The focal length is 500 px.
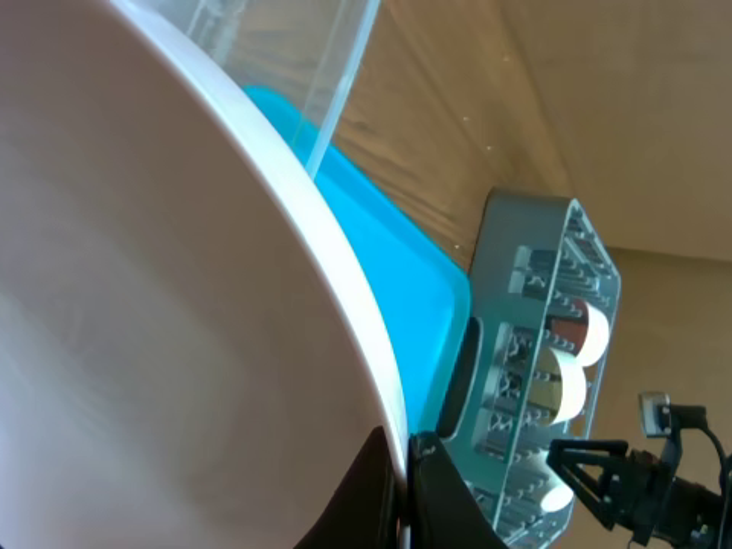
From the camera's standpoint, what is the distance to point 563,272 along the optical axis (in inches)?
29.20

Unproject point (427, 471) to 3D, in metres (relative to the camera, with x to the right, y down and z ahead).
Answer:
(0.009, 0.029, 0.072)

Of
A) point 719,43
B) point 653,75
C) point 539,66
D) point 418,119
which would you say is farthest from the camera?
point 539,66

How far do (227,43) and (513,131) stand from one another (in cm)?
44.9

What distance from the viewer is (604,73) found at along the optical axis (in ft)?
1.997

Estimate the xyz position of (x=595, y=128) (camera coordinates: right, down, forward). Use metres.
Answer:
(0.347, -0.220, 0.722)

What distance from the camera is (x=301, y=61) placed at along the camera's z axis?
0.342m

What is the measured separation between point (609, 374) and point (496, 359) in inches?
22.76

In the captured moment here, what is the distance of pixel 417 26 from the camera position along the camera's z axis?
44.0 cm

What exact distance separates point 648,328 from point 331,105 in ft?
3.219

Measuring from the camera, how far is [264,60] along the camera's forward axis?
0.318 meters

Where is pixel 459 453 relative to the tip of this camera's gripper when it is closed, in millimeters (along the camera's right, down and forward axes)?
(104, 177, 479)

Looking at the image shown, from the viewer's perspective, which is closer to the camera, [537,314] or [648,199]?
[537,314]

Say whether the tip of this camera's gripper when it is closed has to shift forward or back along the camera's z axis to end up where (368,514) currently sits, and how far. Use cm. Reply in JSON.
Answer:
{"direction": "back", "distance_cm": 3.3}

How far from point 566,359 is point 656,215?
397 millimetres

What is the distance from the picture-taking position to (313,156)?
21.9 cm

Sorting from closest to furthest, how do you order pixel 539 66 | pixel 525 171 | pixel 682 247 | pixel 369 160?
pixel 369 160 < pixel 539 66 < pixel 525 171 < pixel 682 247

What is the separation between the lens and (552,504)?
71.7 cm

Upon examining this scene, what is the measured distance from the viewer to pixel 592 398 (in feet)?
2.857

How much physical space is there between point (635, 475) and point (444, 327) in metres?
0.243

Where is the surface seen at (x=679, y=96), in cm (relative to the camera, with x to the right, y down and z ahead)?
(39.9, -22.7, 59.8)

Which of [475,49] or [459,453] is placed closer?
[475,49]

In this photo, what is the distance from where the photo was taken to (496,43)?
568 millimetres

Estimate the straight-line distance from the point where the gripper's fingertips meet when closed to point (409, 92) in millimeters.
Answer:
407

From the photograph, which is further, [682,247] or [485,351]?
[682,247]

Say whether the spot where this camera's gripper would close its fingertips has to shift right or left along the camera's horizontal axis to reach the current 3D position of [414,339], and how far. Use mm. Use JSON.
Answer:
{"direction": "right", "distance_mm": 45}

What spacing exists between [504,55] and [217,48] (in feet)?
1.354
